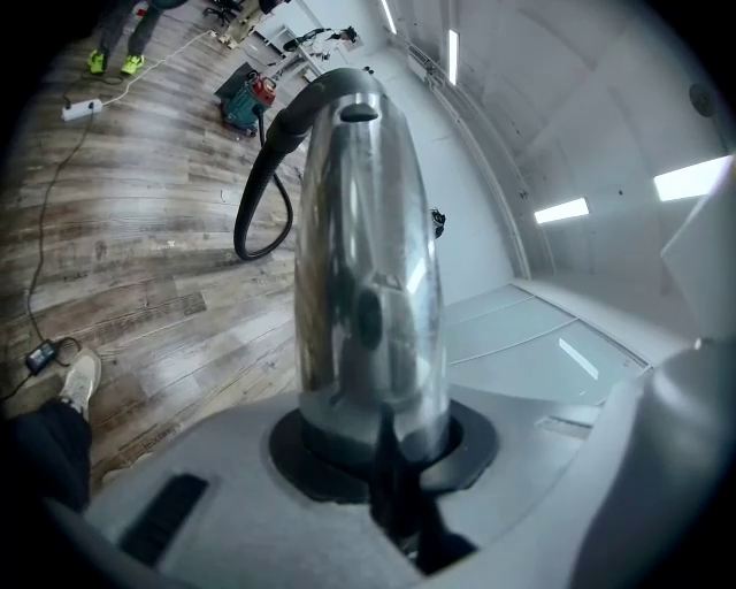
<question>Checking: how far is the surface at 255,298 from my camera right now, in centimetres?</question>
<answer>About 85.1 centimetres from the camera.</answer>
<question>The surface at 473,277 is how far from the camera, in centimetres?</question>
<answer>378.5 centimetres or so.</answer>
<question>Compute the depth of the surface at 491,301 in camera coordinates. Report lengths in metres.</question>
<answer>3.072 metres, roughly.</answer>
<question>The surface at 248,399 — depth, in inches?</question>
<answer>That's 24.4 inches.</answer>
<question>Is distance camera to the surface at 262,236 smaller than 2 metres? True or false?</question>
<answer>True.</answer>
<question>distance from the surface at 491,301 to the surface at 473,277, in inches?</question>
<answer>approx 35.2 inches</answer>
